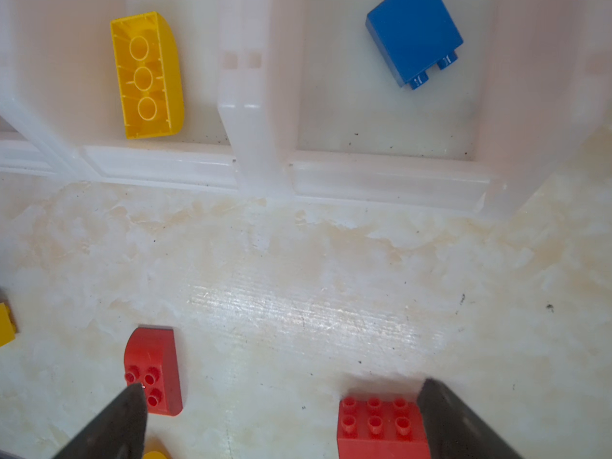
right shift needed to reach the blue brick at (414, 29)? (yes/no) Answer: Yes.
From the fingertips, how far forward (along the gripper axis) is the square-cornered red brick at (381, 432)? I need it in cm. Answer: Roughly 5.7 cm.
Q: how far are the fingertips from the yellow brick at (147, 75)? I need it in cm. Answer: Roughly 18.1 cm.
Give the along-axis distance from the fingertip plane to the blue brick at (414, 29). I need it in cm. Answer: Roughly 12.2 cm.
You're looking through the wrist camera. How would you move to aim straight at the square-cornered red brick at (381, 432)? I need it in cm. Answer: 6.1 cm right; 10.9 cm down.
